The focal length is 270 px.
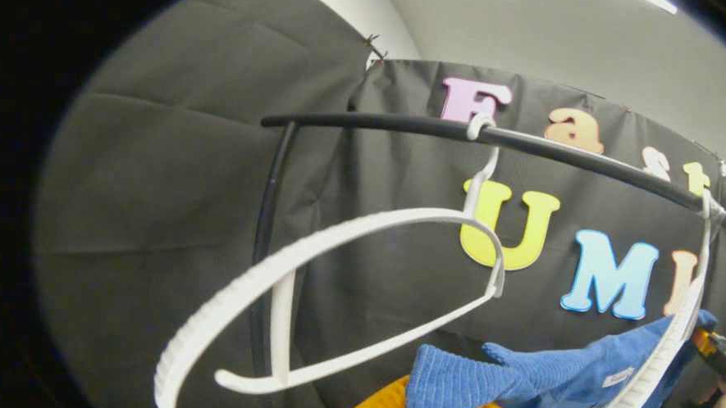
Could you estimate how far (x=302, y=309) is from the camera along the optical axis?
92.7 centimetres

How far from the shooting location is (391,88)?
1.14m

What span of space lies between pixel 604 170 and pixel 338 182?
92.8 centimetres

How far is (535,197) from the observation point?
2.549 feet

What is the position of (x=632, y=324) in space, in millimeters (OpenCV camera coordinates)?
(960, 471, 459)

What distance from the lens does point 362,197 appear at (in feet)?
3.19

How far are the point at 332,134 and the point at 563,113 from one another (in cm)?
102.4

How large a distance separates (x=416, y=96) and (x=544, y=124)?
581mm

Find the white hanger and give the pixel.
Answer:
(636, 388)

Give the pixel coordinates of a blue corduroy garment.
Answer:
[554, 376]

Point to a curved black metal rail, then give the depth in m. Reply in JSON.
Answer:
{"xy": [406, 126], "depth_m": 0.245}

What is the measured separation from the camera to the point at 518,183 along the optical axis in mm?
832

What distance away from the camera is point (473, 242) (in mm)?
806

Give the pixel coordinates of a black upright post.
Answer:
(267, 221)

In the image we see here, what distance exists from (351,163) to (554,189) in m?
0.79

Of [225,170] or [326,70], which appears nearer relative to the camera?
[225,170]

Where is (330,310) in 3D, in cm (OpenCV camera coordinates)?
(-13.6, 43.3, 88.0)

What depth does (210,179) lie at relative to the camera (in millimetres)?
686

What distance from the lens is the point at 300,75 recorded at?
3.033ft
